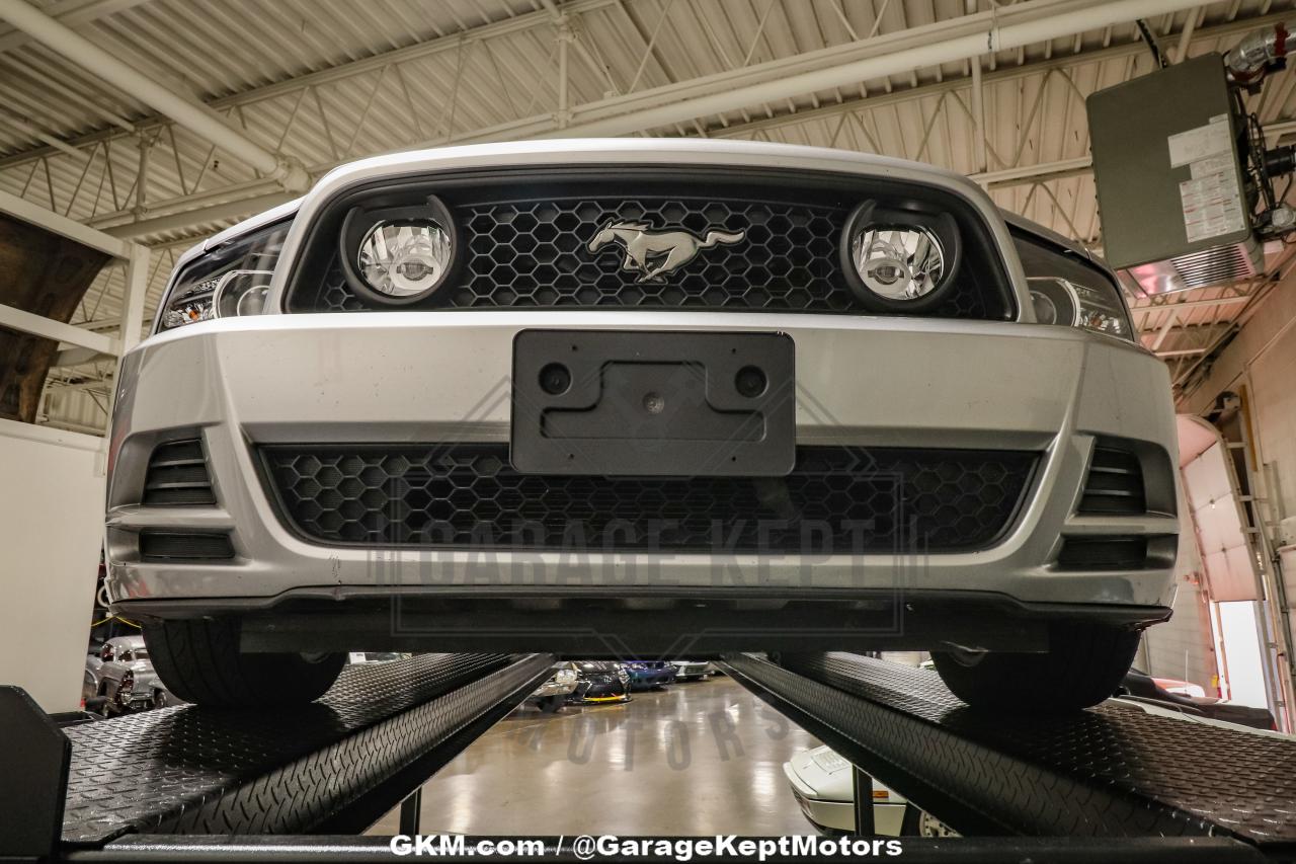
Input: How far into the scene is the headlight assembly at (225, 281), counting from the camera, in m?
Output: 1.8 metres
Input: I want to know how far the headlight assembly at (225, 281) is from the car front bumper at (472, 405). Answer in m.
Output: 0.6 metres
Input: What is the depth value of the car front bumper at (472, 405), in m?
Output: 1.6 metres
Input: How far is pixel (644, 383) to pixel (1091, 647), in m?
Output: 1.1 metres
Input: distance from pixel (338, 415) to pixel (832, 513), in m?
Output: 0.8 metres
